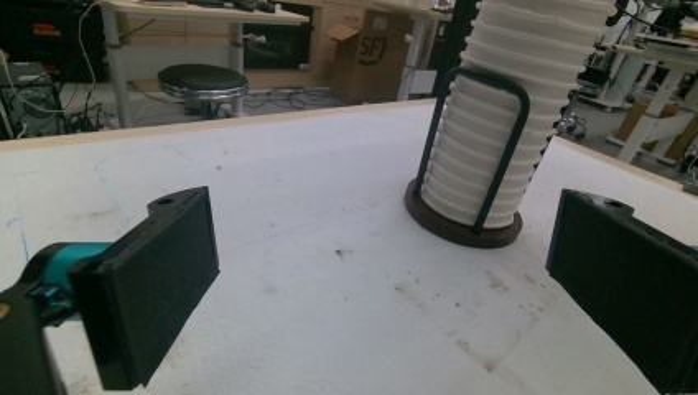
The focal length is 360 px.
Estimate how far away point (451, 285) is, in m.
0.25
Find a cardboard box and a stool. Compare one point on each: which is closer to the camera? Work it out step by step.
Cardboard box: at (371, 45), depth: about 254.5 cm
Stool: at (209, 84), depth: about 127.9 cm
Depths: 127.9 < 254.5
Closer to the camera: stool
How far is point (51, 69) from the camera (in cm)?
218.5
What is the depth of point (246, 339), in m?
0.19
